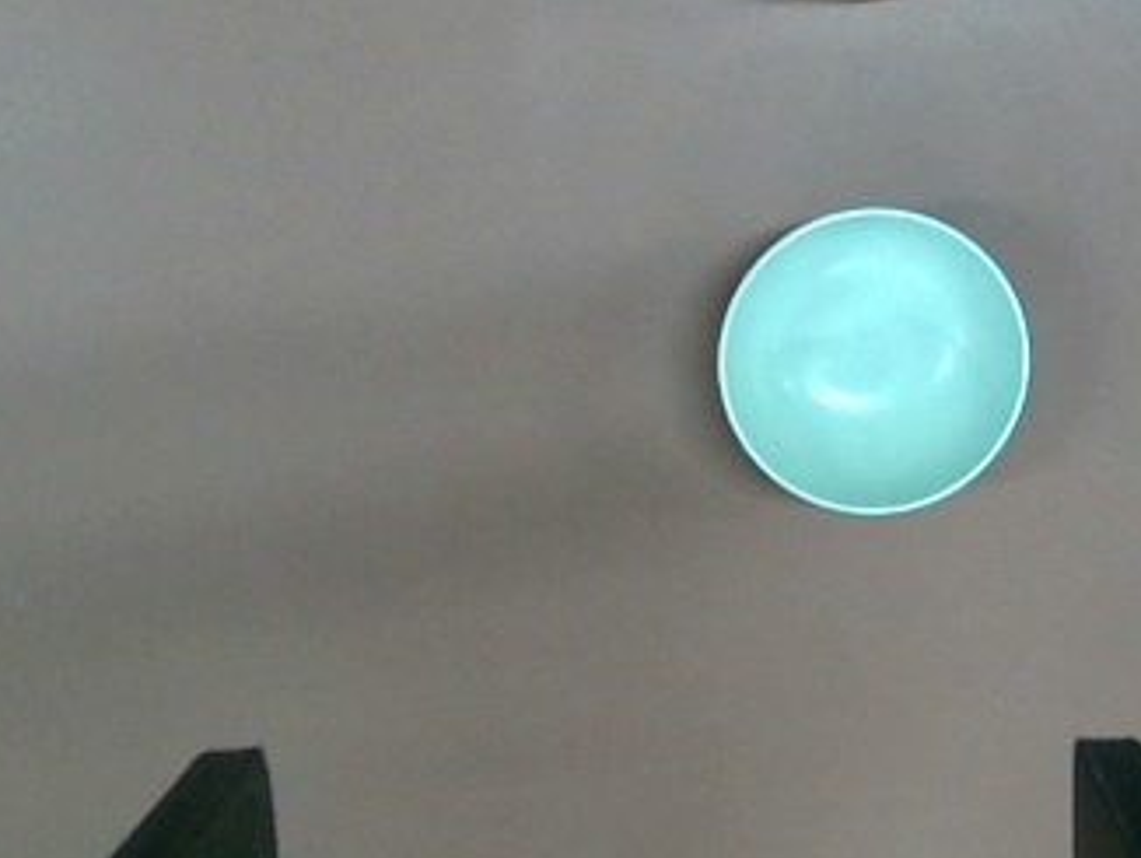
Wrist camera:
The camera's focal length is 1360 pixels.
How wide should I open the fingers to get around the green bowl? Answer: About 13.7cm.
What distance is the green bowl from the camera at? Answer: About 62.2cm.
